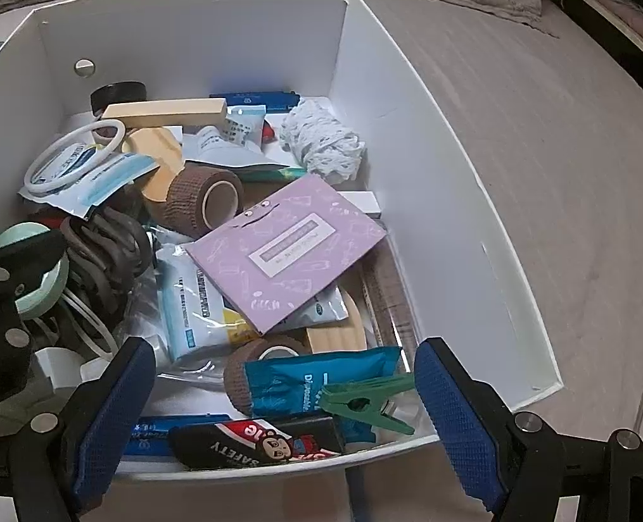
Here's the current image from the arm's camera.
When the spot at pixel column 458, row 93 and the spot at pixel column 374, row 176 are compared by camera distance, the farther is the spot at pixel column 458, row 93.
When the spot at pixel column 421, row 68 and the spot at pixel column 434, row 210 are compared by camera distance, the farther is the spot at pixel column 421, row 68.
When the spot at pixel column 77, row 453 and the spot at pixel column 566, row 195 are compared by camera distance, the farther is the spot at pixel column 566, row 195.
